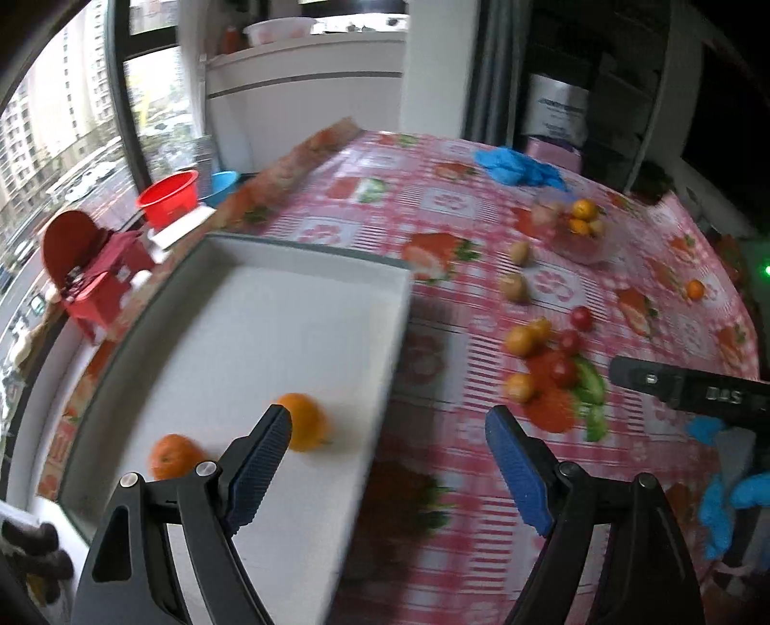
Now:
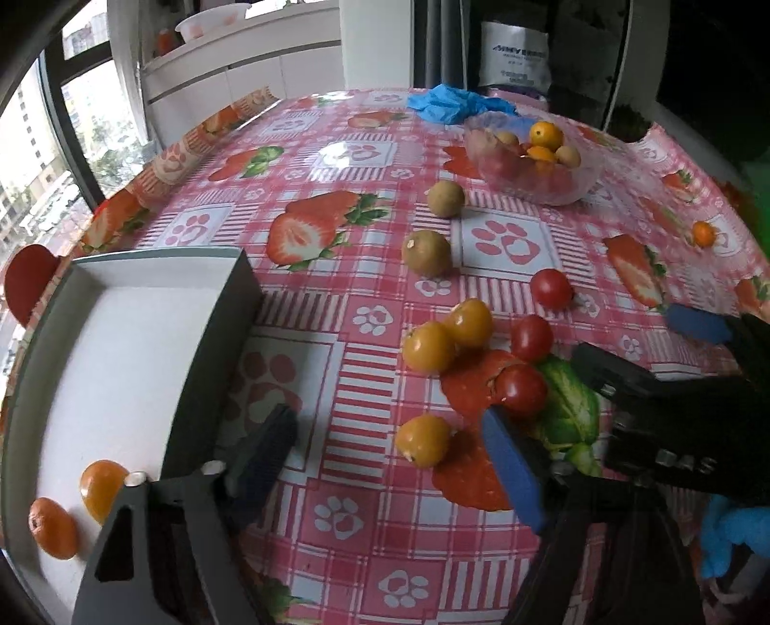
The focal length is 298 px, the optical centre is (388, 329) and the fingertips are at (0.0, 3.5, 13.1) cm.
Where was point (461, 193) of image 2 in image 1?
[528, 249]
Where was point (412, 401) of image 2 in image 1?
[510, 369]
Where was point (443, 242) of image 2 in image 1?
[523, 282]
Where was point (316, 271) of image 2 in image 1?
[443, 288]
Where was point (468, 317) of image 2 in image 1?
[541, 326]
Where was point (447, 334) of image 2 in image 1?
[532, 333]
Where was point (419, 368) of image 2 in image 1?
[515, 352]
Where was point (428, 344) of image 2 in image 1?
[523, 338]
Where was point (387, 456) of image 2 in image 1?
[498, 396]
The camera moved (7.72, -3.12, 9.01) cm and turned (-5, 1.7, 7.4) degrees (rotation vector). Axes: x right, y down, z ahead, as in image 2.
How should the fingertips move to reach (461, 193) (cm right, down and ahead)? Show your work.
In image 1: (528, 249)
Lens distortion: too large to triangulate
Depth ~ 18.2 cm
Right of the camera ~ 4.9 cm
Down from the camera ~ -9.2 cm
Offset = (right, down, depth) - fingertips = (4.9, -9.2, 18.2) - (0.0, 3.5, 13.1) = (4.9, -12.7, 5.1) cm
Between the fingers? no
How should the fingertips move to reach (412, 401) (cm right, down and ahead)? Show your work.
In image 1: (510, 369)
Lens distortion: too large to triangulate
Depth ~ 12.7 cm
Right of the camera = (x - centre x) * depth / focal length = (412 - 388) * 12.7 / 298 = 1.0 cm
Down from the camera = (y - centre y) * depth / focal length = (401 - 329) * 12.7 / 298 = 3.1 cm
Offset = (right, down, depth) - fingertips = (1.0, 3.1, 12.7) - (0.0, 3.5, 13.1) = (1.0, -0.4, -0.4) cm
Between the fingers? yes
